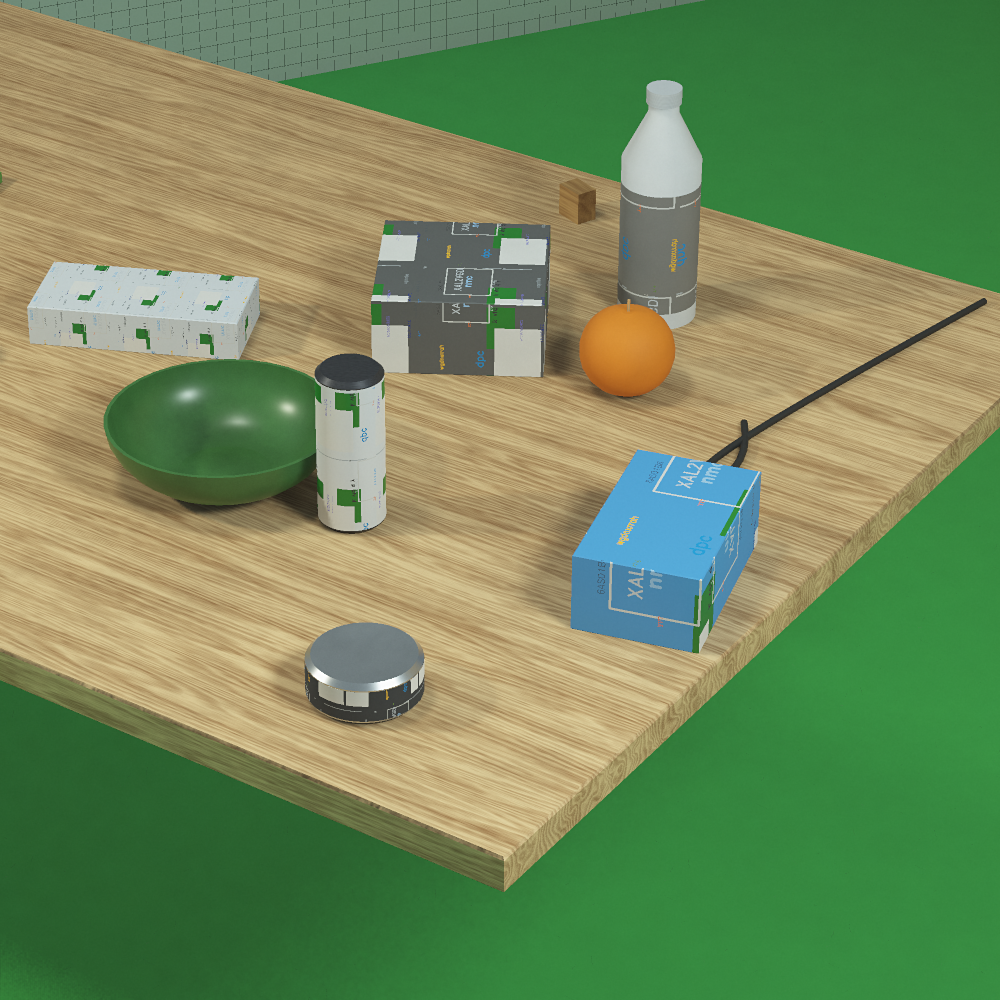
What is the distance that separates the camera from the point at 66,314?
272.7cm

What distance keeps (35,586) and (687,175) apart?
0.67m

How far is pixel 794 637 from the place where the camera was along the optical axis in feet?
12.95

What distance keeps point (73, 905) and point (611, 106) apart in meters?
2.17

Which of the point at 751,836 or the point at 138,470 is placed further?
the point at 751,836

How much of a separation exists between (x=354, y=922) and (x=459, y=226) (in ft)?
3.20

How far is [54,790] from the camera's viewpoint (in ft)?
12.04

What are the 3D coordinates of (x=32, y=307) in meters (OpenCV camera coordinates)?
(-0.395, -0.162, 2.729)

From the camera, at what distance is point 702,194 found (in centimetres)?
498.8

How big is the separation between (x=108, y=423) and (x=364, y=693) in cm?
39.9

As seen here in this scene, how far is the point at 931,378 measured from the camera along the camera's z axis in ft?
8.89

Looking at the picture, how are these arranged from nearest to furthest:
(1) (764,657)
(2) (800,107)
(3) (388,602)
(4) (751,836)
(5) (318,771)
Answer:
(5) (318,771)
(3) (388,602)
(4) (751,836)
(1) (764,657)
(2) (800,107)

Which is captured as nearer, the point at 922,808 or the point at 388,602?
the point at 388,602

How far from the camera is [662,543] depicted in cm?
236.4

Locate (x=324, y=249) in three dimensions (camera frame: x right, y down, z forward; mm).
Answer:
(-158, -225, 2903)

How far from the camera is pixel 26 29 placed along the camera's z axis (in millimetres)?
3319

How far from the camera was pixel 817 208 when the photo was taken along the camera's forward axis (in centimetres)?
495.0

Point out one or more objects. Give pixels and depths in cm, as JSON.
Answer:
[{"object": "bowl", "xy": [216, 430], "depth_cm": 261.0}]
